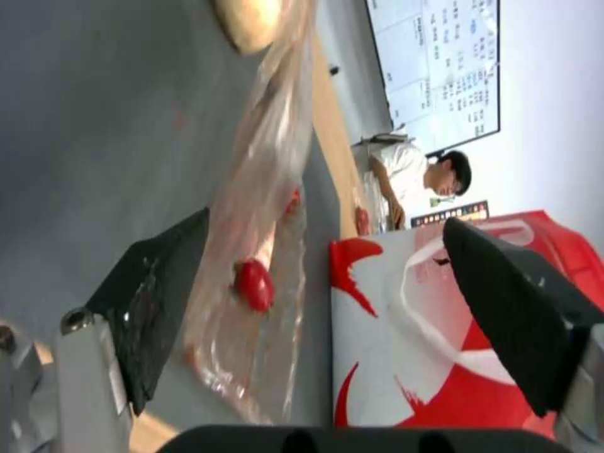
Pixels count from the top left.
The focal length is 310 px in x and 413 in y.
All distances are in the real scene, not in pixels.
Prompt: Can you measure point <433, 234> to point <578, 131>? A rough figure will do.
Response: Roughly 135 inches.

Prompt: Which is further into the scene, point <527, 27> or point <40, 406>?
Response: Point <527, 27>.

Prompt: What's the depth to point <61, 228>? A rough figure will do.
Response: Roughly 5 inches.

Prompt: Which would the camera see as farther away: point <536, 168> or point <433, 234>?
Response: Point <536, 168>.

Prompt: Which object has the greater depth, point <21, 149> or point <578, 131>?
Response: Point <578, 131>.

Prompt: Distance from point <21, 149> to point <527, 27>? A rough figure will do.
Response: Roughly 125 inches.

